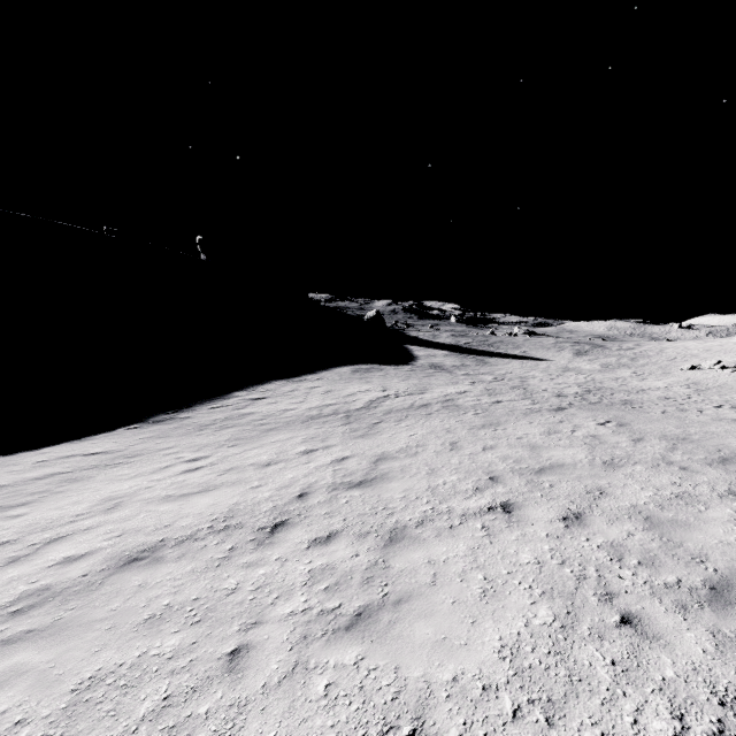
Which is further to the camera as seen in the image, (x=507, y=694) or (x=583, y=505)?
(x=583, y=505)

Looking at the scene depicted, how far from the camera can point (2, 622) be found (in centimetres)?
471

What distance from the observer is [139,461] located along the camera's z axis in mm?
11469

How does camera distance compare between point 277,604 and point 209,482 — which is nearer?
point 277,604

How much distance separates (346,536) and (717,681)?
452 cm

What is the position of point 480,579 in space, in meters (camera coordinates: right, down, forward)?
(1.47, 2.76, 4.81)

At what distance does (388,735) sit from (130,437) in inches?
569

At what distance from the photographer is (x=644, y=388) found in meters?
21.0

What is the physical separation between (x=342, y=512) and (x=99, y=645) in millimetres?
3880

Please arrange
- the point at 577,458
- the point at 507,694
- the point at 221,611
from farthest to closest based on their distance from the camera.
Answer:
1. the point at 577,458
2. the point at 221,611
3. the point at 507,694

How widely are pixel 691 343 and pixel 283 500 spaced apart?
55.6 metres

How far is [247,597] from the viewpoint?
192 inches

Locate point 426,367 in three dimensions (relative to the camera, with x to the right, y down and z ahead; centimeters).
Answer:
(541, -5, 3428)

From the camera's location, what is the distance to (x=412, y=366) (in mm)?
34750

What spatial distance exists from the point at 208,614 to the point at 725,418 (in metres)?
16.4

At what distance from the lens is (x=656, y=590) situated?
4348mm

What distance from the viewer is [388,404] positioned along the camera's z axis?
1742cm

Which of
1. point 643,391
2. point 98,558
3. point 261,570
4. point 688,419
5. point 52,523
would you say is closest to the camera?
point 261,570

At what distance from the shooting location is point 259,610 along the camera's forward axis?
4.60 meters

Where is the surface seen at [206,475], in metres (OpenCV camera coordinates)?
(-4.29, 2.86, 9.78)

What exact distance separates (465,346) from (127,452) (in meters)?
44.3

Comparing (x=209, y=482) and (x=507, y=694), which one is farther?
(x=209, y=482)

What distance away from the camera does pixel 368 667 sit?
3.60m
